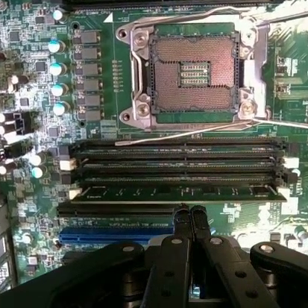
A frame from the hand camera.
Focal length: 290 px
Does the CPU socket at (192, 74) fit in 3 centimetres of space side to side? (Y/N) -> N
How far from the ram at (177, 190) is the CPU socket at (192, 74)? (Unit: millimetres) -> 79 millimetres
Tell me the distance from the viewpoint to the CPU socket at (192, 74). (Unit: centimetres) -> 20 centimetres
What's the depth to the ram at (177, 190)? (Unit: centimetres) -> 20 centimetres
